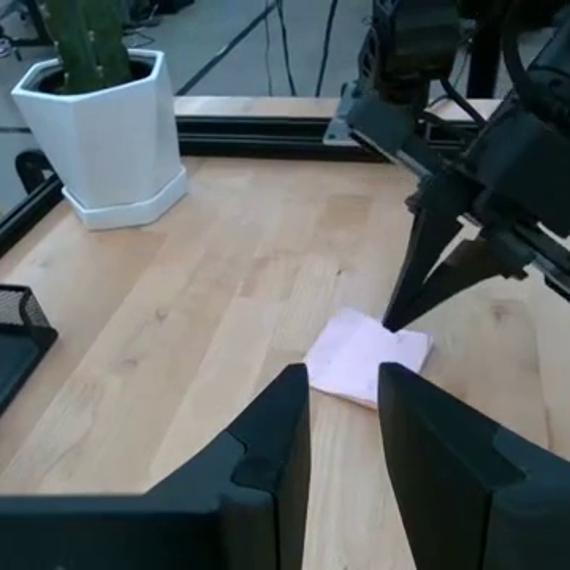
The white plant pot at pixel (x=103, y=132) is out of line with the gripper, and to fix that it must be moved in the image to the right.
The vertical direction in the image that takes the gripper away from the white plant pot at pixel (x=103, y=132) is down.
